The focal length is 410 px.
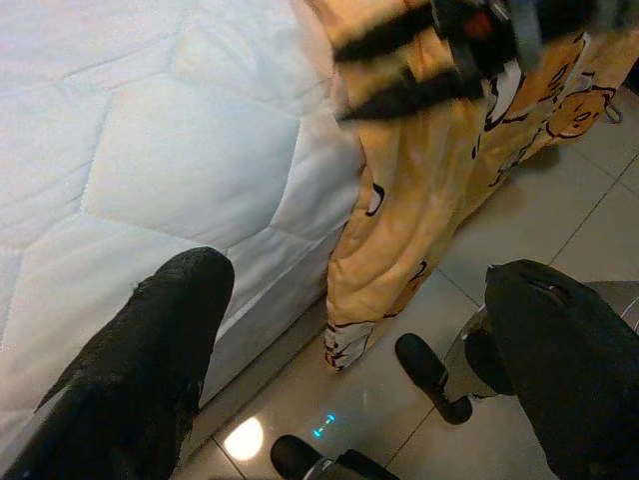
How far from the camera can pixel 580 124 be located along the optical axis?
0.82 m

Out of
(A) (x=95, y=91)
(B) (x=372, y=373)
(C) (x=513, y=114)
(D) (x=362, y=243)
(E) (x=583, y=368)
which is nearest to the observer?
(E) (x=583, y=368)

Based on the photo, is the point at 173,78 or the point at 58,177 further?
the point at 173,78

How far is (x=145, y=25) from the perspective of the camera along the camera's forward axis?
0.911 feet

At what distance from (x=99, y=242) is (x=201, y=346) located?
0.18 m

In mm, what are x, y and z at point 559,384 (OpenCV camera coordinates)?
(43, 26, 73)

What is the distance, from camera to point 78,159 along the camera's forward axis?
0.778ft

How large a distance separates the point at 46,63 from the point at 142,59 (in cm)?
5.8

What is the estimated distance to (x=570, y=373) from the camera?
71mm

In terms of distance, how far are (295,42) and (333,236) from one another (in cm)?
15.1

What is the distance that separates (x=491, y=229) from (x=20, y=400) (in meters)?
0.88

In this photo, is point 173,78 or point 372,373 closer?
point 173,78

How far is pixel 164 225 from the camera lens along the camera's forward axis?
246 mm

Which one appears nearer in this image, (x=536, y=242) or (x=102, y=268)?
(x=102, y=268)

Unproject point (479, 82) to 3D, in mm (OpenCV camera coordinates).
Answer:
(92, -92, 237)

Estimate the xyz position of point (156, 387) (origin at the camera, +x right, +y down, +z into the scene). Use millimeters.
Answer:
(-26, 23, 65)

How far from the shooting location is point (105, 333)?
67 millimetres

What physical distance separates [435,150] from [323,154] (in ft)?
0.32

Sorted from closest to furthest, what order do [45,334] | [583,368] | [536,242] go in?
[583,368] → [45,334] → [536,242]

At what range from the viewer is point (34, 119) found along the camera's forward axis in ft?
0.79

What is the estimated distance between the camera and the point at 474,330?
494 millimetres

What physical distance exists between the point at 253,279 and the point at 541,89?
15.79 inches

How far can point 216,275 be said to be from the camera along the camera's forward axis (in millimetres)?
91
